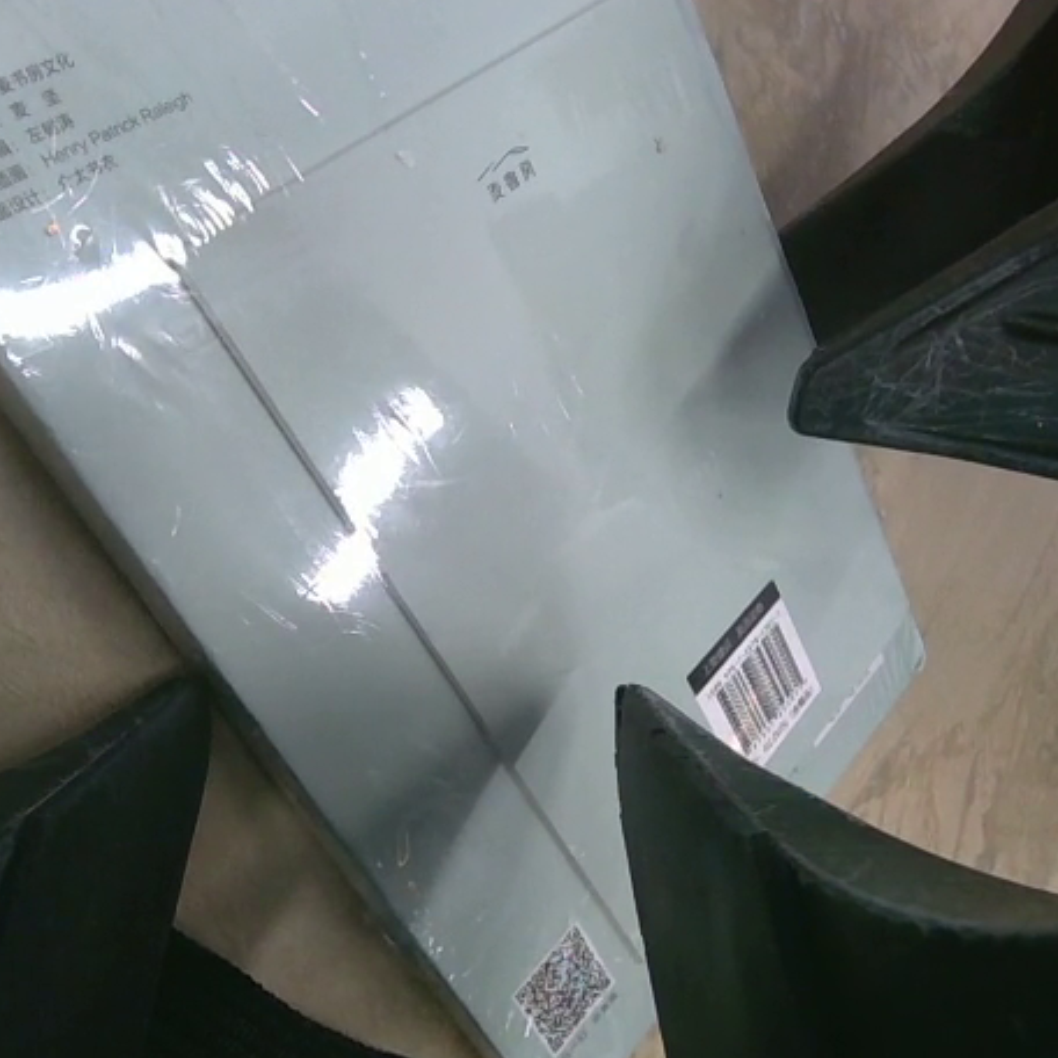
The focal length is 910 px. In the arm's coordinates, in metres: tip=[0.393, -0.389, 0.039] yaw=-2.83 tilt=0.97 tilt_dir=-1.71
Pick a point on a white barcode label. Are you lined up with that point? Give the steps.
White barcode label: at (757, 685)
Going straight down, the gripper lands at: (410, 702)
Offset right in the image: about 0.087 m
Offset up in the image: about -0.004 m
Image right, in the arm's axes = (cos(yaw), sin(yaw)) = (cos(-2.83), sin(-2.83)) = (-0.952, -0.307)
Image up, in the arm's axes = (-sin(yaw), cos(yaw)) = (0.307, -0.952)
Move = offset right * image right + offset up * image up = 0.087 * (-0.952, -0.307) + (-0.004) * (0.307, -0.952) = (-0.084, -0.023) m
Goal = tip + move = (0.393, -0.389) + (-0.084, -0.023) = (0.309, -0.412) m
Length of the move = sqrt((-0.084)^2 + (-0.023)^2) = 0.087 m
Lined up (within 0.02 m)? 0.087 >= 0.02, so no
